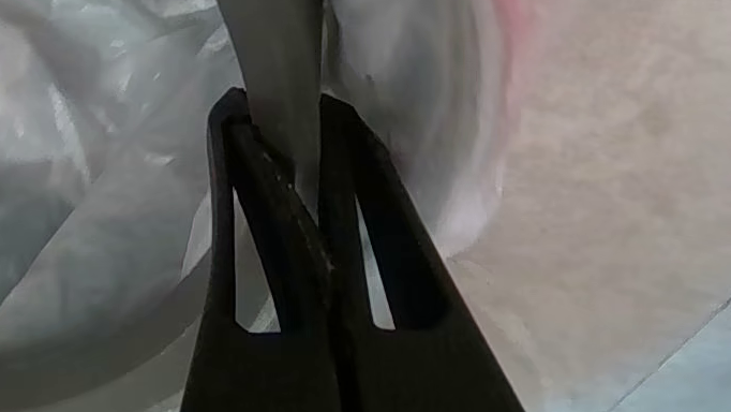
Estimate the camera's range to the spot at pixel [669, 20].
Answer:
~0.381m.
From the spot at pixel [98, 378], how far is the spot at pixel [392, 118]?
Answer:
~0.100m.
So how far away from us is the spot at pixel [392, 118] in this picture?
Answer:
~0.126m.
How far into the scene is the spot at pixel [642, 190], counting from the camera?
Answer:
~0.469m.
